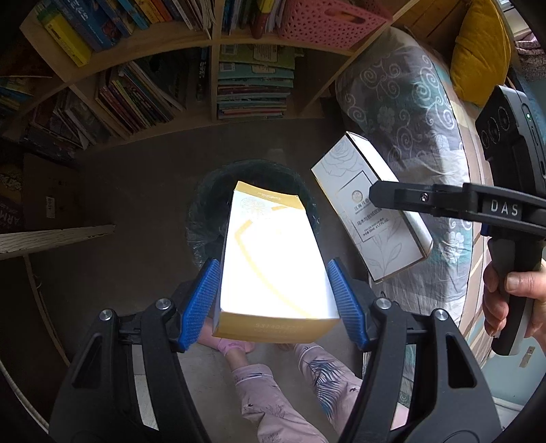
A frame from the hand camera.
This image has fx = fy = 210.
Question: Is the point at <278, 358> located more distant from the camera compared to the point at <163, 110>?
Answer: yes

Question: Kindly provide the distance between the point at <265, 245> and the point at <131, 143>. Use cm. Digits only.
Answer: 66.4

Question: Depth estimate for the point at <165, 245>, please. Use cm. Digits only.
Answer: 56.7

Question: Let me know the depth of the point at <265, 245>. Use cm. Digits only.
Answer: 11.7

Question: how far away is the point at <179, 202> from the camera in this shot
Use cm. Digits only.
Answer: 58.3

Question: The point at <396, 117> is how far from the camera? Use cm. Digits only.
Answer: 39.4

